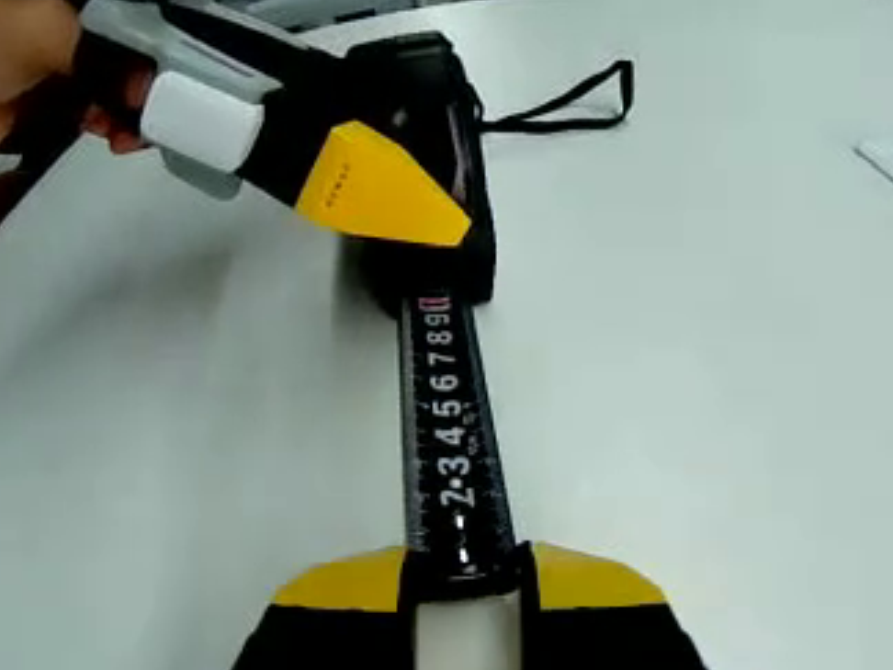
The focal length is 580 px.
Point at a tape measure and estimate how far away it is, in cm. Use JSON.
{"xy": [458, 514], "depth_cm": 12.3}
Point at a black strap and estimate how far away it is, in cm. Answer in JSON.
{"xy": [522, 122], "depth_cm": 31.2}
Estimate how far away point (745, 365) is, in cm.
16.8
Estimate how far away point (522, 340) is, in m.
0.190
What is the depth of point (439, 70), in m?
0.177
